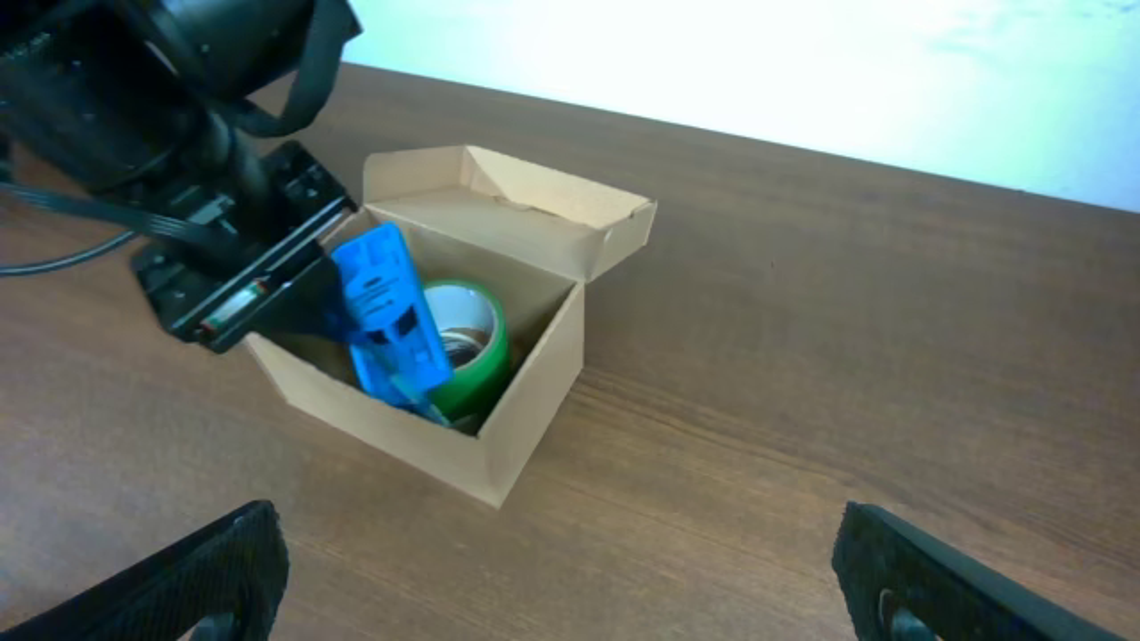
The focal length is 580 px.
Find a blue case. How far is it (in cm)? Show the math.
Position in the image: (398, 340)
Opposite edges: (359, 330), (426, 305)
Size in pixels = √((426 − 359)² + (330 − 305)²) = 72 px
True size ≈ 4.5 cm
Depth = focal length × true size / size in pixels = 580 × 4.5 / 72 = 36.2 cm
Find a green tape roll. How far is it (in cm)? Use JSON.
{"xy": [469, 317], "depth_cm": 43.4}
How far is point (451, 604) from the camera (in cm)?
35.6
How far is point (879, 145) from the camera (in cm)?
64.9
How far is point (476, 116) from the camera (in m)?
0.727
